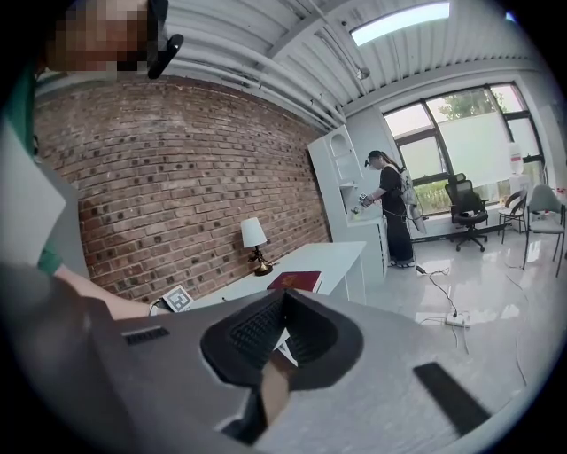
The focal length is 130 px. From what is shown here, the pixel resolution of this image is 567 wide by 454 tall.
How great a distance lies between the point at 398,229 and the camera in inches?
53.83

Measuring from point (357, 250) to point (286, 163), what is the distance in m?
1.10

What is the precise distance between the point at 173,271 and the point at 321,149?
1.83m

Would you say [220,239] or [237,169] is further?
[237,169]

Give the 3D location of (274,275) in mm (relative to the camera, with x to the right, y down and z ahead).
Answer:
(-70, 327, 799)

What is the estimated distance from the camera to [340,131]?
1280mm

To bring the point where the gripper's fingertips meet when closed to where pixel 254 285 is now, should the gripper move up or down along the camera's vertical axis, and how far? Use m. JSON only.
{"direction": "down", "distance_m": 0.308}

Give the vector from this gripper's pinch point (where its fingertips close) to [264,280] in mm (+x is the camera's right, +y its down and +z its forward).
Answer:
(-119, 293, 650)

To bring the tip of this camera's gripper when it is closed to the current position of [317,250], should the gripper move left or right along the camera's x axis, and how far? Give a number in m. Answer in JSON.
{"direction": "right", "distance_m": 0.272}

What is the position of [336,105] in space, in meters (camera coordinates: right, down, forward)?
(1.003, -2.317, 2.034)

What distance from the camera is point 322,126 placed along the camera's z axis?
226.4 centimetres

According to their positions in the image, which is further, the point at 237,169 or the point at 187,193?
the point at 237,169

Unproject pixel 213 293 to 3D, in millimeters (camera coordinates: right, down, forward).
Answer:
(-441, 433, 698)

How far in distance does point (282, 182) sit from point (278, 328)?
1294mm

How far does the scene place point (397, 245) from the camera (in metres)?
1.44

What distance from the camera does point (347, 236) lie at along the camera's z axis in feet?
5.00

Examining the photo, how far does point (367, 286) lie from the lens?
4.453 feet

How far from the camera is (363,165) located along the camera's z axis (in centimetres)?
222.0

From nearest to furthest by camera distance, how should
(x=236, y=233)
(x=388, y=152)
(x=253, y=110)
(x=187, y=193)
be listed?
(x=187, y=193) < (x=236, y=233) < (x=253, y=110) < (x=388, y=152)

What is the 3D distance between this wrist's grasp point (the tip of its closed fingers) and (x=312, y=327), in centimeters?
4.4

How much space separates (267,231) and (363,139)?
99.95 inches

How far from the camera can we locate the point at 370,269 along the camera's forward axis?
139.0 centimetres

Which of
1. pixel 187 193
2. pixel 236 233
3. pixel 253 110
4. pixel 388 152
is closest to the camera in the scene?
pixel 187 193

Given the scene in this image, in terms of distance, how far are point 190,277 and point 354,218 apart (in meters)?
2.01

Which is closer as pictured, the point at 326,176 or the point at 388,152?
the point at 326,176

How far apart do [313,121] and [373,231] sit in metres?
2.10

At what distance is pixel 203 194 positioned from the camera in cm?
77.4
